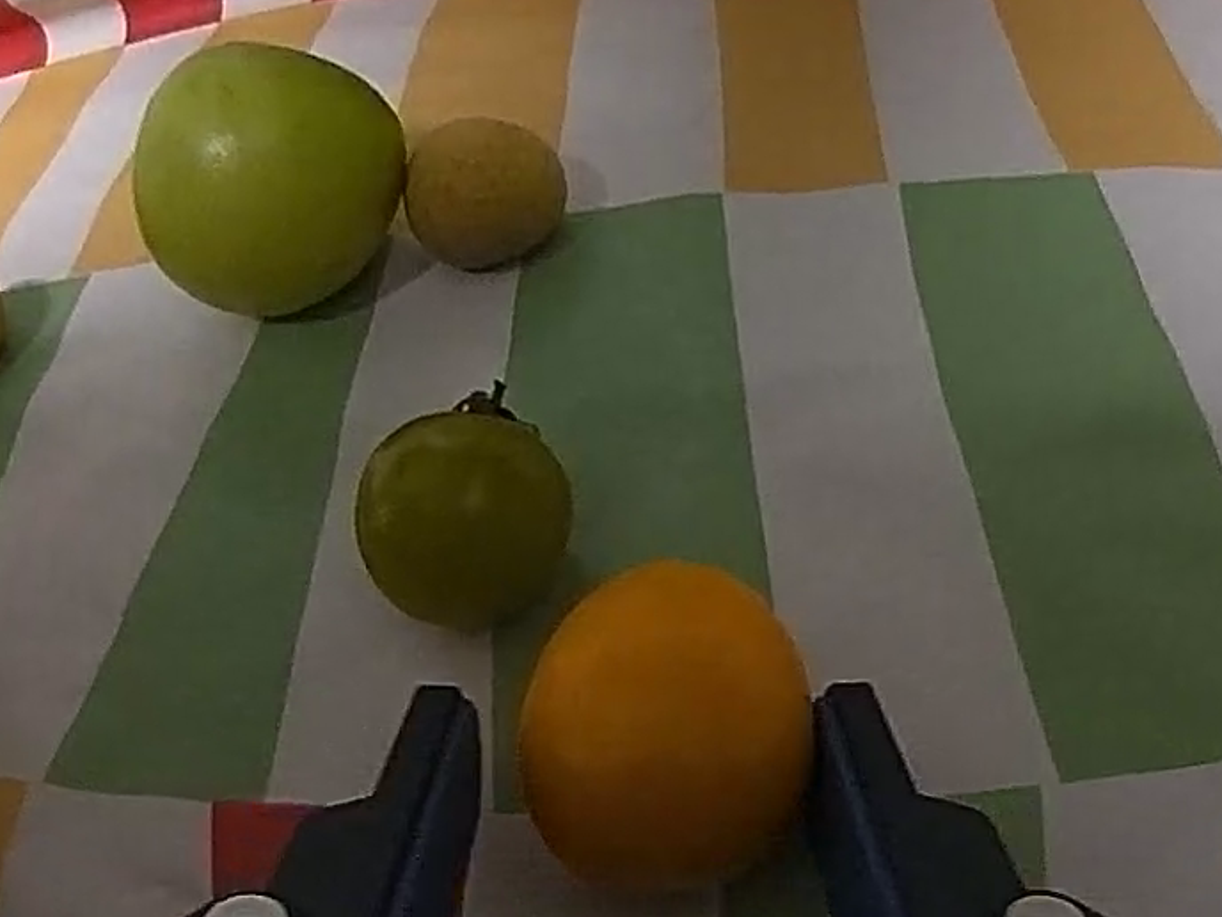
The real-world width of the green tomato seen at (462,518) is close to 28 mm.
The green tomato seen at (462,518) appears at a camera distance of 133 mm.
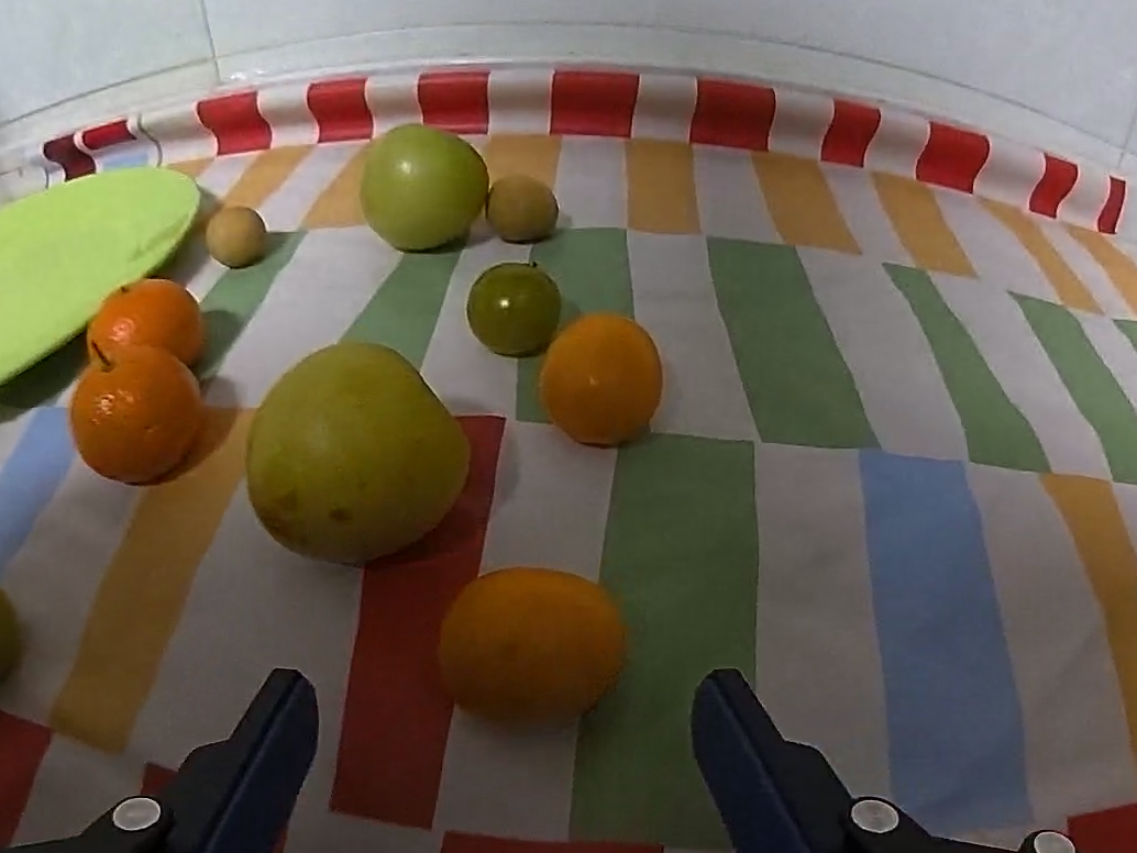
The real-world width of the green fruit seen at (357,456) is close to 45 mm.
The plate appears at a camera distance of 263 mm.
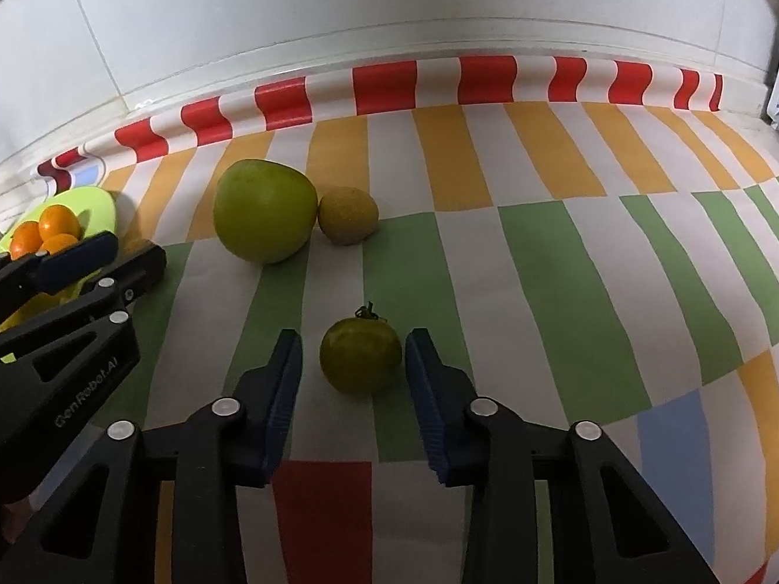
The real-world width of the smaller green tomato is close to 28 mm.
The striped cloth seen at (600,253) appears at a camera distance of 141 mm.
